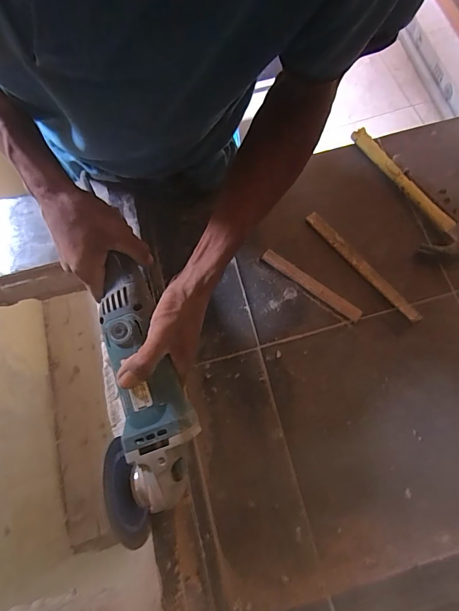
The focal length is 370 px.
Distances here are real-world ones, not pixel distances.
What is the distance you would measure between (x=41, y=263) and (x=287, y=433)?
405 mm

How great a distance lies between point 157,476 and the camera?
0.356m

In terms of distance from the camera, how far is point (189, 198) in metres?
0.573

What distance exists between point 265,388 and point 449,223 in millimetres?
375

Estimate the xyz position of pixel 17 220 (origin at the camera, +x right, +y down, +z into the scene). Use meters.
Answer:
(-0.305, -0.125, 0.544)

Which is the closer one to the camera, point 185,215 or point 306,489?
point 306,489

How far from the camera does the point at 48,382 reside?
136.3 centimetres

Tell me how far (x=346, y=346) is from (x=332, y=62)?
0.360m

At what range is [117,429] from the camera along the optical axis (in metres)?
0.448

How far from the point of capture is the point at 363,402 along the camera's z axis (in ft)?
1.611

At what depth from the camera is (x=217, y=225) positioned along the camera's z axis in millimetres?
398

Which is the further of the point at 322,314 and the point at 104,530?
the point at 104,530

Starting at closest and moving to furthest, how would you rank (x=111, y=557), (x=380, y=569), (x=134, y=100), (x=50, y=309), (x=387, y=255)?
(x=134, y=100)
(x=380, y=569)
(x=387, y=255)
(x=111, y=557)
(x=50, y=309)

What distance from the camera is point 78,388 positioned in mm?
1384

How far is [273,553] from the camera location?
452mm

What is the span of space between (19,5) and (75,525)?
1.388 m

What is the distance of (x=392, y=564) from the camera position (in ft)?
1.424

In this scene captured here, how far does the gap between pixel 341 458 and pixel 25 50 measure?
1.669 ft

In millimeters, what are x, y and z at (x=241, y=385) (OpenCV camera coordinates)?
(19, 109, 514)

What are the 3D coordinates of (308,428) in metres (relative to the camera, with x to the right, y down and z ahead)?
(0.106, 0.162, 0.489)

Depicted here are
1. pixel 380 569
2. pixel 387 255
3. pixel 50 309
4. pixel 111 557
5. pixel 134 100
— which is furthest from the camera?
pixel 50 309

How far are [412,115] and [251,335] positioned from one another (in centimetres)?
167.9

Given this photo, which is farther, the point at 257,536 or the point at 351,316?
the point at 351,316
